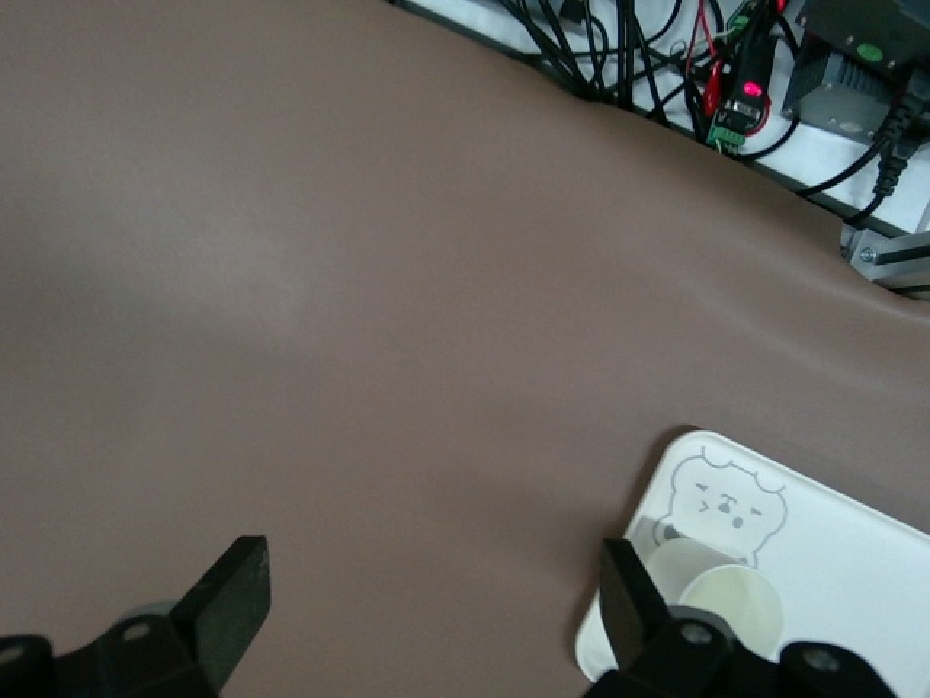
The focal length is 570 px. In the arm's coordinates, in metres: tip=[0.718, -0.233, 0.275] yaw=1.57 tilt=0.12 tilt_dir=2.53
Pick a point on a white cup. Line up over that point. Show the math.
White cup: at (692, 575)
Going straight down, the gripper lands at: (433, 437)
Gap right in the image ≈ 0.173 m
Gap up in the image ≈ -0.088 m
Image right, in the arm's axes = (cos(yaw), sin(yaw)) = (cos(1.57), sin(1.57)) = (0.001, 1.000)
Image up, in the arm's axes = (-sin(yaw), cos(yaw)) = (-1.000, 0.001)
Move = gap right × image right + gap up × image up = 0.173 × (0.001, 1.000) + (-0.088) × (-1.000, 0.001) = (0.088, 0.173) m
Target = tip + move = (0.718, -0.233) + (0.088, 0.173) = (0.806, -0.060) m
Length of the move = √(0.088² + 0.173²) = 0.194 m
Lined up before the move (within 0.02 m)? 0.194 ≥ 0.02, so no
